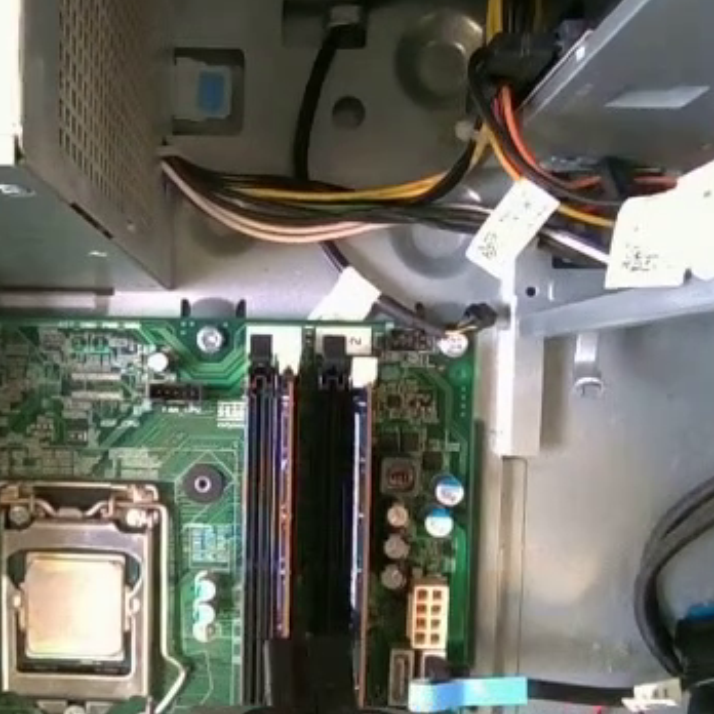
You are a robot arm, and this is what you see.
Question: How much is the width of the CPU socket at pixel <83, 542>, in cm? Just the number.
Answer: 4.7

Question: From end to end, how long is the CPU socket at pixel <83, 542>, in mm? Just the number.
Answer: 66

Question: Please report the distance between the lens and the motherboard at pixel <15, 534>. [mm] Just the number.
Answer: 243

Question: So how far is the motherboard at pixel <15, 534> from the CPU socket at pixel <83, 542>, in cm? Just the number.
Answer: 2.1

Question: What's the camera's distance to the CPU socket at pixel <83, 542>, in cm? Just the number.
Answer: 24.2

